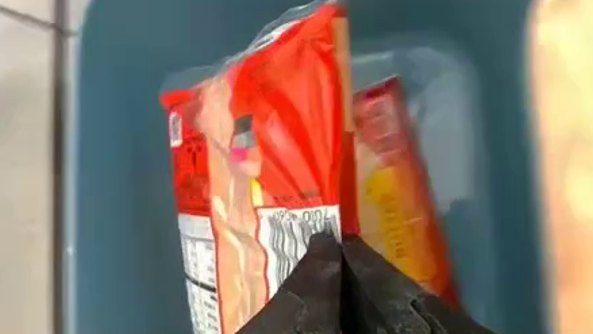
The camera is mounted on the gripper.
Q: Quick one: how much further out is pixel [554, 310] than pixel [341, 245]? Use a full sentence.
A: Behind pixel [341, 245], at a greater camera distance, sits pixel [554, 310], by 11.9 centimetres.
Q: Please tell me the depth of pixel [507, 45] as seen from the camera. Use a full sentence.
A: The estimated depth of pixel [507, 45] from the camera is 21.6 centimetres.
Q: Find the depth of pixel [447, 43]. Use a full sentence.
A: Pixel [447, 43] appears at a camera distance of 24.5 centimetres.
Q: Which is at less depth: pixel [419, 73] or pixel [324, 154]? Use a full sentence.
A: Measured from the camera, the closer of pixel [419, 73] and pixel [324, 154] is pixel [324, 154].
Q: What's the distance from my viewpoint to pixel [557, 156]? Use a full sentence.
A: Seen from the camera, pixel [557, 156] lies at a depth of 22.5 centimetres.
Q: In the actual world, pixel [324, 154] is how far from pixel [507, 45]? Use a full sentence.
A: The distance separating pixel [324, 154] and pixel [507, 45] is roughly 15.2 centimetres.
